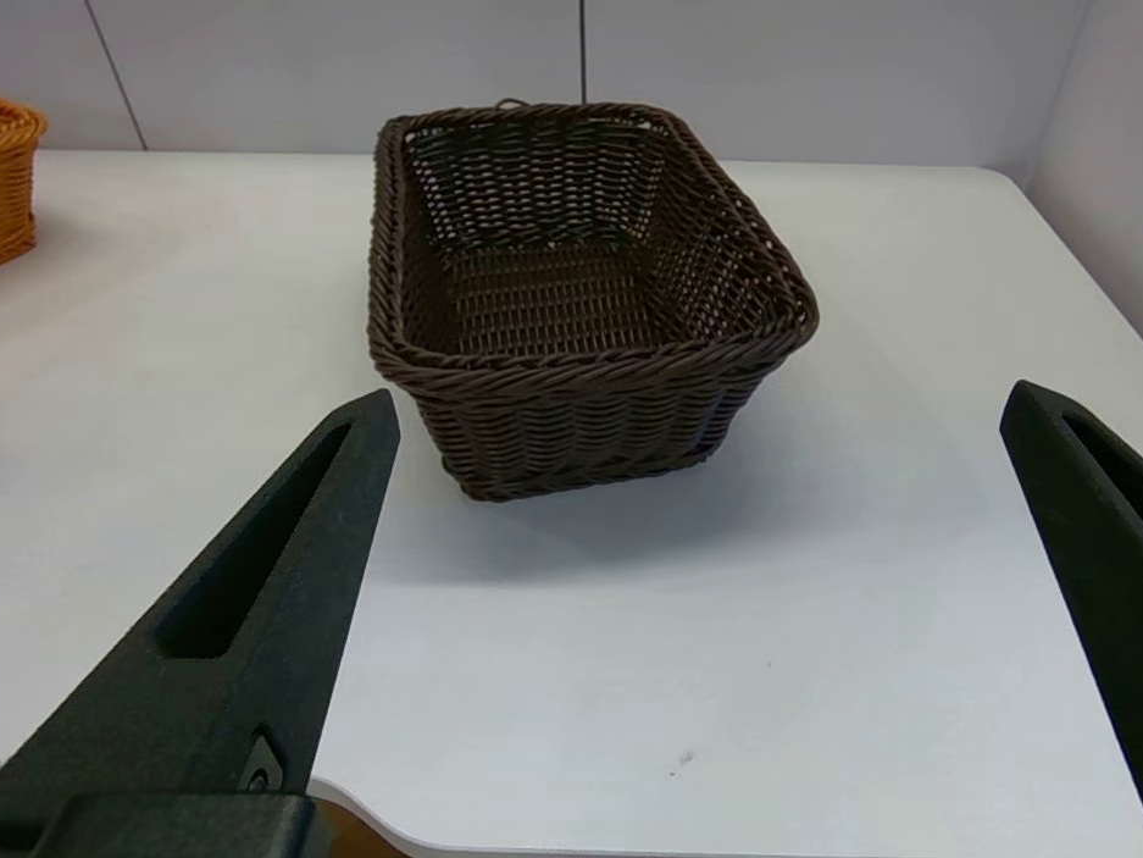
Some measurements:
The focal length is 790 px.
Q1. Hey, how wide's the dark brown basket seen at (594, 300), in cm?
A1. 19.7 centimeters

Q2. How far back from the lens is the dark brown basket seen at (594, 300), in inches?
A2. 20.7 inches

